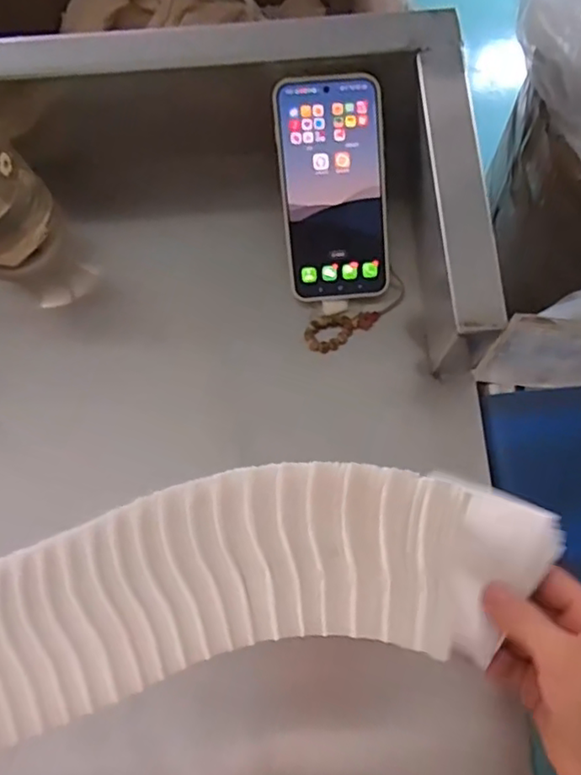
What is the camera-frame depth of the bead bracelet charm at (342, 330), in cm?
48.2
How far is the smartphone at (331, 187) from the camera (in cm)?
45.9
